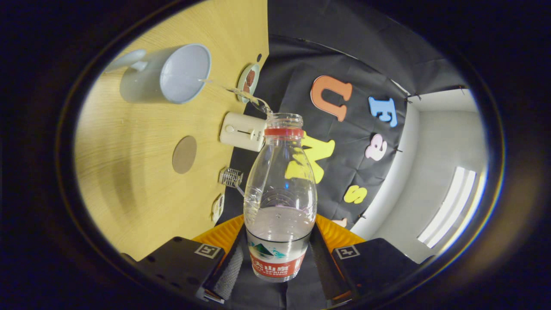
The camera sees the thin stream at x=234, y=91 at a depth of 428 millimeters.
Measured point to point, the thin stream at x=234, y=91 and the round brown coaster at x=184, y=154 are 313 millimeters apart.
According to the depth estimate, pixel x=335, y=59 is 675 millimeters from the camera.
